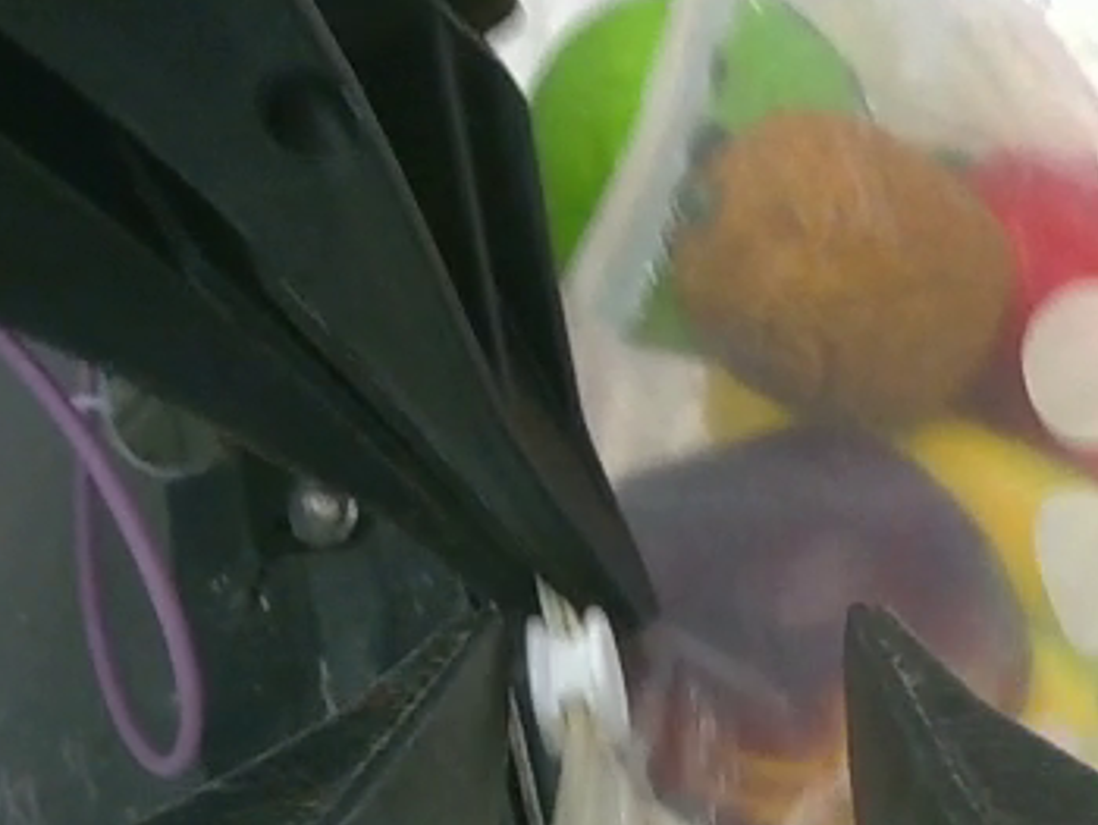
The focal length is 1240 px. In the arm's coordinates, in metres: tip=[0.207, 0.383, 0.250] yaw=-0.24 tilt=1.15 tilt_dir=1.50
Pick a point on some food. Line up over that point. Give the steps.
Food: pixel (845, 274)
Spot straight below the gripper: (747, 651)
Offset right in the picture ≈ 0.012 m
Offset up in the picture ≈ 0.062 m
Picture right, in the arm's axes = (cos(yaw), sin(yaw)) = (cos(-0.24), sin(-0.24)) = (0.971, -0.238)
Picture up, in the arm's axes = (-sin(yaw), cos(yaw)) = (0.238, 0.971)
Move = offset right × picture right + offset up × picture up = 0.012 × (0.971, -0.238) + 0.062 × (0.238, 0.971) = (0.026, 0.057) m
New position = tip + move = (0.207, 0.383) + (0.026, 0.057) = (0.233, 0.440) m
Length of the move = √(0.026² + 0.057²) = 0.063 m
Lined up before the move (within 0.02 m)? 0.063 ≥ 0.02, so no
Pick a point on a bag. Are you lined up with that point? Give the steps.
Bag: pixel (914, 365)
Spot straight below the gripper: (747, 651)
Offset right in the picture ≈ 0.020 m
Offset up in the picture ≈ 0.048 m
Picture right, in the arm's axes = (cos(yaw), sin(yaw)) = (cos(-0.24), sin(-0.24)) = (0.971, -0.238)
Picture up, in the arm's axes = (-sin(yaw), cos(yaw)) = (0.238, 0.971)
Move = offset right × picture right + offset up × picture up = 0.020 × (0.971, -0.238) + 0.048 × (0.238, 0.971) = (0.031, 0.042) m
New position = tip + move = (0.207, 0.383) + (0.031, 0.042) = (0.238, 0.425) m
Length of the move = √(0.031² + 0.042²) = 0.052 m
Lined up (within 0.02 m)? 0.052 ≥ 0.02, so no
